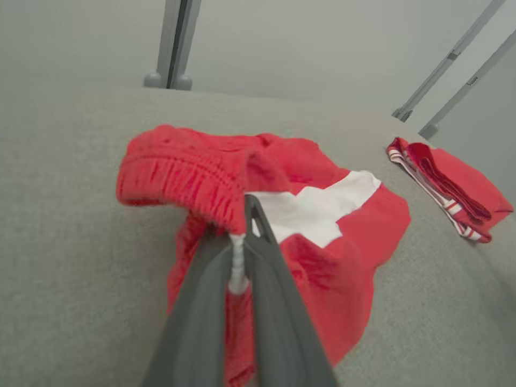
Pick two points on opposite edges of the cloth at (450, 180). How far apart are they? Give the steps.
Physical size ≈ 15.4 cm
Opposite edges: (414, 142), (492, 226)
Apparent size = sqrt((492 - 414)^2 + (226 - 142)^2) = 115 px
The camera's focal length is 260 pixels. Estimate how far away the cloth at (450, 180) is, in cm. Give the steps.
Distance = focal length * physical size / apparent size = 260 * 15.4 / 115 = 34.8 cm
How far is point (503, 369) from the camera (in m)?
0.216
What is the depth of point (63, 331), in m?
0.134
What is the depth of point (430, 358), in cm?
20.1
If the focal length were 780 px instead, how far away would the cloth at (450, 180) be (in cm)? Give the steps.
Distance = focal length * physical size / apparent size = 780 * 15.4 / 115 = 104.5 cm
